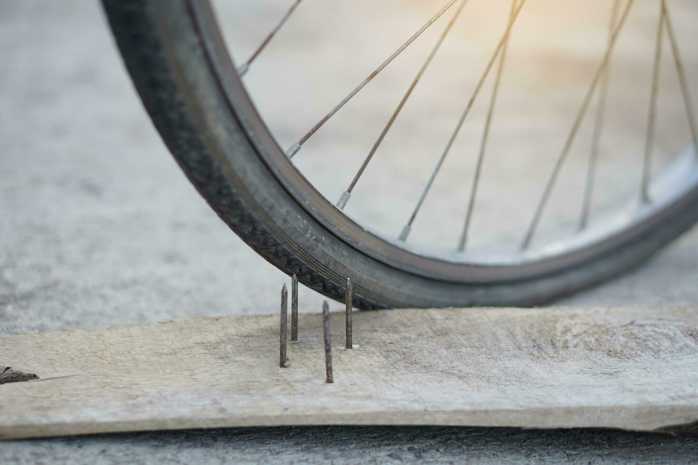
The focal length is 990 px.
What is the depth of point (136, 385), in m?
0.571
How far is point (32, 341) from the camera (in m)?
0.624
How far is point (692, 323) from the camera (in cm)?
65.5
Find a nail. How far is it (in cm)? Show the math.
Position in the image: (327, 343)
Opposite edges: (325, 300), (329, 382)
Size in pixels = √((329 - 325)² + (382 - 300)²) = 82 px
True size ≈ 4.7 cm
Depth = focal length × true size / size in pixels = 990 × 4.7 / 82 = 56.7 cm
